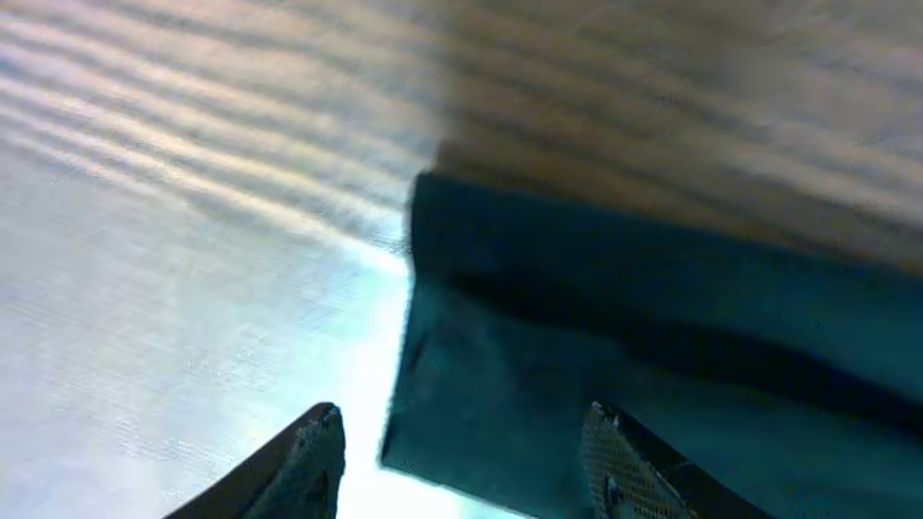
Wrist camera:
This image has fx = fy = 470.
Q: Looking down the gripper's axis, how far ahead of the tips is the dark cloth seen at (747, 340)?
A: 37 mm
Q: Relative to my fingertips, how far to the side is the dark cloth?
A: 80 mm to the right
